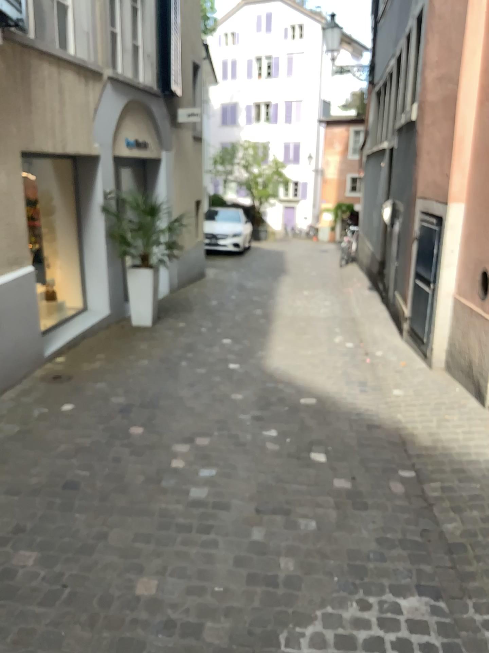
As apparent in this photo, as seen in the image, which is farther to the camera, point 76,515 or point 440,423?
point 440,423

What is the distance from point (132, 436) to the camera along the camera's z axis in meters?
3.48

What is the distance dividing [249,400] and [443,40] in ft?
11.2

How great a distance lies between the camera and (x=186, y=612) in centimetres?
206

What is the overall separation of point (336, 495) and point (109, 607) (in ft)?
4.29

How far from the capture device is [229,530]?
2.56 meters

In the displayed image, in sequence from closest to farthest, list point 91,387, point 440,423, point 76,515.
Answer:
point 76,515 → point 440,423 → point 91,387

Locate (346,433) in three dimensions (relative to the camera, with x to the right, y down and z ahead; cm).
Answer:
(69, 76, 365)

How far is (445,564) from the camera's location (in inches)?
93.7

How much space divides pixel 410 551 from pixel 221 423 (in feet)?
5.24

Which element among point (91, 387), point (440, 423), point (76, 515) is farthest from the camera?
point (91, 387)

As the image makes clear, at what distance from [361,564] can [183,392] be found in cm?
218

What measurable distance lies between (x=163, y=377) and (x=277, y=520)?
2141 mm

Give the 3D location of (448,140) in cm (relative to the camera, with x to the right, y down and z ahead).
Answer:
(166, -145, 444)

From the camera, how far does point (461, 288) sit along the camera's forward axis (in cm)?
445

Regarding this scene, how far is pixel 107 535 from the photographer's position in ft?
8.13

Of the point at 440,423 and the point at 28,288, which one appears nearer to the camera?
the point at 440,423

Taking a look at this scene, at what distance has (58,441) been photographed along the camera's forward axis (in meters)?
3.37

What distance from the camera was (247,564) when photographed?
2334 mm

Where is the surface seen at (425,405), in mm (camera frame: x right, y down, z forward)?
(1360, 644, 4094)

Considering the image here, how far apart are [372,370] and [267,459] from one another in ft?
6.48

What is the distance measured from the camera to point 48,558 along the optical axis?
7.59 feet

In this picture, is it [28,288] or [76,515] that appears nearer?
[76,515]
